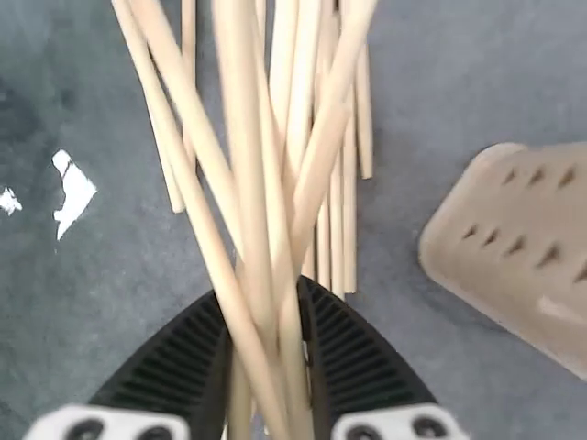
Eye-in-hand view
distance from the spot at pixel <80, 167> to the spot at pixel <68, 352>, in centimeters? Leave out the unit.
8.7
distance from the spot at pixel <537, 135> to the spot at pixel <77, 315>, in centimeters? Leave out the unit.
23.6
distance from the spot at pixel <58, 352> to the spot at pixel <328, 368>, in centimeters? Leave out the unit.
15.9
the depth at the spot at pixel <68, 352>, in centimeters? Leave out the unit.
19.4
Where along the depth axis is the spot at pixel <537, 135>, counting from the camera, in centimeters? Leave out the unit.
20.4
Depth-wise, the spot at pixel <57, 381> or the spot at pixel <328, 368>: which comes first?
spot at pixel <328, 368>
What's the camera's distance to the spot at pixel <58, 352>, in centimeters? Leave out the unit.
19.4
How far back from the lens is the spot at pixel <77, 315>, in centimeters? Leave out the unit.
19.3
